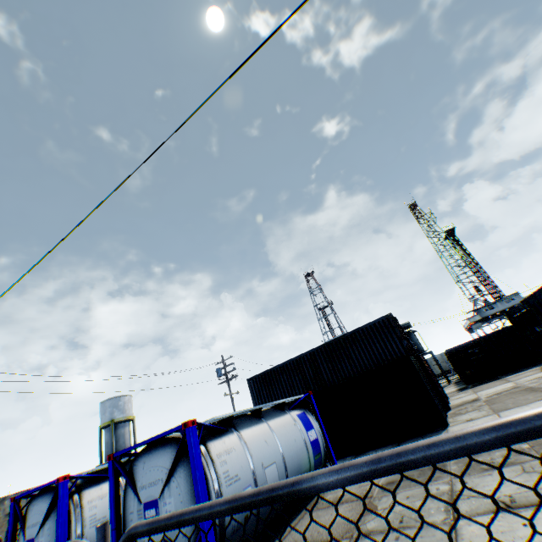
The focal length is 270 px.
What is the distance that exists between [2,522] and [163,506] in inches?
635

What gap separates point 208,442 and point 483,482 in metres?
5.97

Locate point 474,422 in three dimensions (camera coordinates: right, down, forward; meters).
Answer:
(7.87, 5.84, 10.48)

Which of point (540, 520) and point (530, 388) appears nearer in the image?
point (540, 520)

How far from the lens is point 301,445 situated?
9023mm

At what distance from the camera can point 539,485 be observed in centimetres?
480

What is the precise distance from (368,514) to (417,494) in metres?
1.23

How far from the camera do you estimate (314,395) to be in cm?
1466

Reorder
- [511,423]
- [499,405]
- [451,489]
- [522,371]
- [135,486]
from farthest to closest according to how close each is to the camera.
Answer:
[522,371]
[499,405]
[135,486]
[451,489]
[511,423]

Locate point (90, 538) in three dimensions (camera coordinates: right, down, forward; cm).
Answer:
(-504, 744, 755)

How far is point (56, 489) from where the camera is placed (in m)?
7.66

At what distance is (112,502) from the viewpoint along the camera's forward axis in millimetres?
6434

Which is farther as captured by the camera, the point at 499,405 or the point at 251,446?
the point at 499,405

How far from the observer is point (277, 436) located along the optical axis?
27.2 feet

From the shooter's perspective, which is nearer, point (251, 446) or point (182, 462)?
point (182, 462)

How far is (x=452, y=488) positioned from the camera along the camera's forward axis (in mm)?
5902

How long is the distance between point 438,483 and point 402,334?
37.7ft

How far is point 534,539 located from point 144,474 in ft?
23.2

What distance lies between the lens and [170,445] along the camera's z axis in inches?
247

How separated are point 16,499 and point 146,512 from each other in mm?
6307

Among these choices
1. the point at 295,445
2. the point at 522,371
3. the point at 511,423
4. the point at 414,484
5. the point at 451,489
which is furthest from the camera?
the point at 522,371

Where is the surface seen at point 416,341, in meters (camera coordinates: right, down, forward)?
(16.96, 8.26, 31.64)

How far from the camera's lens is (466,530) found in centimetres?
434
